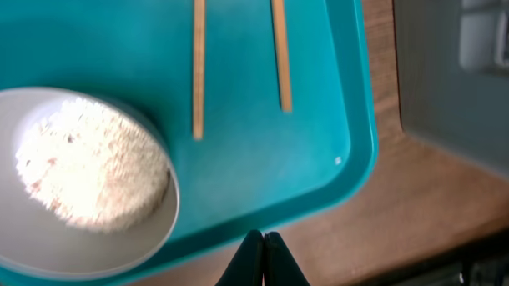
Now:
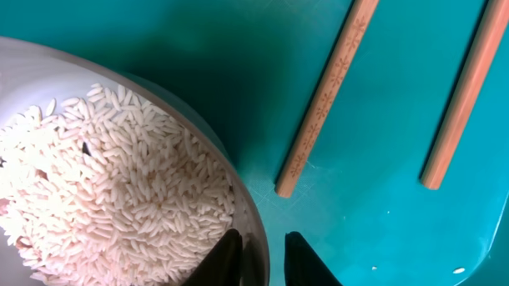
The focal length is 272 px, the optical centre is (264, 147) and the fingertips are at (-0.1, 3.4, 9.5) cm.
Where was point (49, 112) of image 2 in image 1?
[45, 124]
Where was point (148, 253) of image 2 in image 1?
[124, 189]
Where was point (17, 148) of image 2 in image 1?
[34, 151]
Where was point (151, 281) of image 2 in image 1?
[131, 206]
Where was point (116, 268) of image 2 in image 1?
[109, 203]
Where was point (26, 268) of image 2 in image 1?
[61, 221]
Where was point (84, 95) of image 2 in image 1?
[62, 109]
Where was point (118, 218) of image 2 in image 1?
[100, 173]
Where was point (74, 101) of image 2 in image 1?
[58, 114]
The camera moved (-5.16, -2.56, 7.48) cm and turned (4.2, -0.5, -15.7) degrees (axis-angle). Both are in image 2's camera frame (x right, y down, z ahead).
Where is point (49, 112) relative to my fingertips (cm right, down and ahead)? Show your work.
In image 1: (45, 124)
Lens distortion: small
With the camera's turn undone = (45, 124) rotated by (-4.2, 0.5, 15.7) degrees = (63, 87)
Shift in y = 87 − 112 = -25 px
Pixels from centre = 87 − 147 = -60 px
Depth = (focal length × move down − pixels from centre × move ahead) ÷ shift = (272 × (-2.56) − (-60) × 7.48) ÷ (-25) = (-696.32 − (-448.8)) ÷ (-25) = -247.52 ÷ (-25) = 9.9 cm
Right of the camera = (x − centre x) × depth ÷ focal length = (49 − 264) × 9.9 ÷ 272 = -7.8 cm
Down from the camera = (y − centre y) × depth ÷ focal length = (112 − 147) × 9.9 ÷ 272 = -1.3 cm
From the fingertips = (right, down, depth) − fingertips = (-7.8, -1.3, 9.9) − (-0.1, 3.4, 9.5) = (-7.7, -4.7, 0.4) cm
Between the fingers? no
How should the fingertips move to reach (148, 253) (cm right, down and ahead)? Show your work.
In image 1: (124, 189)
Lens distortion: small
With the camera's turn undone = (124, 189) rotated by (-4.2, 0.5, 15.7) degrees = (117, 170)
Shift in y = 170 − 253 = -83 px
Pixels from centre = 170 − 147 = 23 px
Depth = (focal length × move down − pixels from centre × move ahead) ÷ shift = (272 × (-2.56) − 23 × 7.48) ÷ (-83) = (-696.32 − 172.04) ÷ (-83) = -868.36 ÷ (-83) = 10.5 cm
Right of the camera = (x − centre x) × depth ÷ focal length = (148 − 264) × 10.5 ÷ 272 = -4.5 cm
Down from the camera = (y − centre y) × depth ÷ focal length = (253 − 147) × 10.5 ÷ 272 = 4.1 cm
From the fingertips = (right, down, depth) − fingertips = (-4.5, 4.1, 10.5) − (-0.1, 3.4, 9.5) = (-4.4, 0.7, 1.0) cm
Between the fingers? maybe
